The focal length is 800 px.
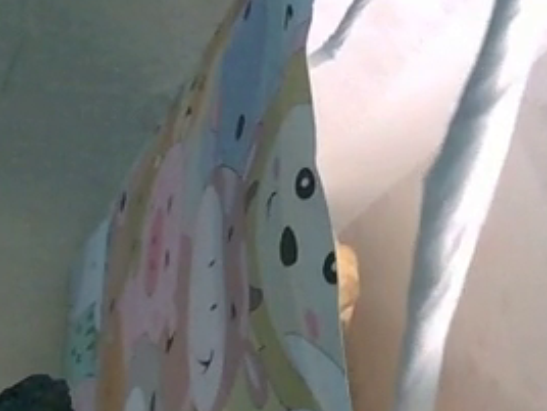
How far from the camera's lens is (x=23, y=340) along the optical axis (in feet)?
1.223

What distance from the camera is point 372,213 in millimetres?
339

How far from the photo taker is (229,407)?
15.6 centimetres

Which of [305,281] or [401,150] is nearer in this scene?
[305,281]

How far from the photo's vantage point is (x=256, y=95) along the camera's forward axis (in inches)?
6.66

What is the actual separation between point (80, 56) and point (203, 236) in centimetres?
29.3

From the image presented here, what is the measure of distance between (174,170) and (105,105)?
22.9 centimetres

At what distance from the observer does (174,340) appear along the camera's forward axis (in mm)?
199

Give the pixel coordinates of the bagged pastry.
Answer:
(350, 283)

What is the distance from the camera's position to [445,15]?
0.729ft

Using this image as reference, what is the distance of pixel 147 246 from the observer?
0.247m

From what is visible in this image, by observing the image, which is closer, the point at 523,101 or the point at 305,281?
the point at 305,281

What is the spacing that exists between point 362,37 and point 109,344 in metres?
0.135

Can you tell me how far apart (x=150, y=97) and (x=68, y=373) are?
0.548 feet

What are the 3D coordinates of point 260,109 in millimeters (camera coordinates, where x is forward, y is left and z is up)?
(164, 2, 20)

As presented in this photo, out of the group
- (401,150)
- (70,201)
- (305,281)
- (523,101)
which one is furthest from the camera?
(70,201)

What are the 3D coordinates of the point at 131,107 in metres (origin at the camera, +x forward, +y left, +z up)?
(0.452, 0.078, 0.055)

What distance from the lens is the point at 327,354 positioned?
0.121 metres
